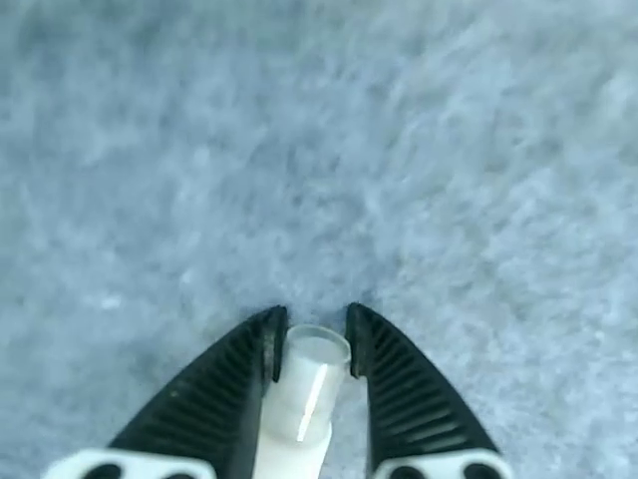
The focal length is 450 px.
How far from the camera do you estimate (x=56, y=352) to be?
164 mm

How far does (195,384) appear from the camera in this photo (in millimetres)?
95

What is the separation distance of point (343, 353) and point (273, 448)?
0.034 metres

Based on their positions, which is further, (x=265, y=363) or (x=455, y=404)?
(x=265, y=363)

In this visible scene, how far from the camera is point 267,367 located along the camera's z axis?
117 mm

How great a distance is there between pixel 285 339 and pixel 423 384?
4.1 cm

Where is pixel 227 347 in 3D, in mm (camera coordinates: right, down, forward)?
(-25, 26, 108)

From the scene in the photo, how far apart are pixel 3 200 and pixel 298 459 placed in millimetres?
119

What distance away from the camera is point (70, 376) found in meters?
0.169

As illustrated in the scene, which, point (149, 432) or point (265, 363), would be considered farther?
point (265, 363)

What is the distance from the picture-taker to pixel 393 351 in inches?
4.27

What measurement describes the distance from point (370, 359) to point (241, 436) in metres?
0.034

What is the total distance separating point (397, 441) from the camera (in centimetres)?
8.4

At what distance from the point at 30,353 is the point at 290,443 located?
0.108 meters

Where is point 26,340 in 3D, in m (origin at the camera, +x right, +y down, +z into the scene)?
(-0.110, 0.037, 0.163)

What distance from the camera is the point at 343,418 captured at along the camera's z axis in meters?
0.153

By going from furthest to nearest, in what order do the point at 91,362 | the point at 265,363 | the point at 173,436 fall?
1. the point at 91,362
2. the point at 265,363
3. the point at 173,436

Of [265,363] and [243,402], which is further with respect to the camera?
[265,363]

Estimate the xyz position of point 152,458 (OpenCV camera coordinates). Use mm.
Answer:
(-30, 36, 75)

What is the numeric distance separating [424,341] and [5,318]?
147 mm

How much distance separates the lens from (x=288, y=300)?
14.5 cm

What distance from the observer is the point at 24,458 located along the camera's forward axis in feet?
0.632

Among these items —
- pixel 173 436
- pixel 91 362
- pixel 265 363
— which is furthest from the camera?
pixel 91 362
